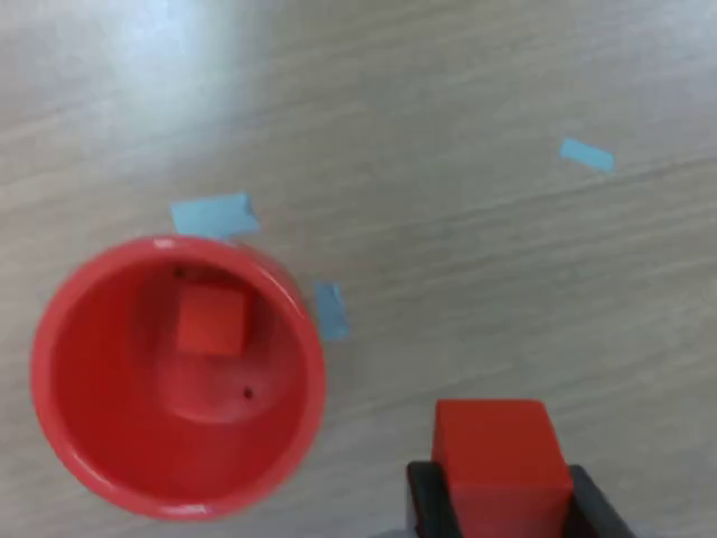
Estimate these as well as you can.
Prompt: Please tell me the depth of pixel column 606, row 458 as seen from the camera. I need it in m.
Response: Around 0.314 metres.

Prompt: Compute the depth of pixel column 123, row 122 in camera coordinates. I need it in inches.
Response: It's about 11.1 inches away.

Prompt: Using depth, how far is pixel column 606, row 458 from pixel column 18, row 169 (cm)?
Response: 28.4 centimetres or so.

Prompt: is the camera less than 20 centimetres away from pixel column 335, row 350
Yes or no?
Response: no

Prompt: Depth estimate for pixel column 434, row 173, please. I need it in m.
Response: I'd say 0.291 metres.

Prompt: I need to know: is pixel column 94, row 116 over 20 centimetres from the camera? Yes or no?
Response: yes

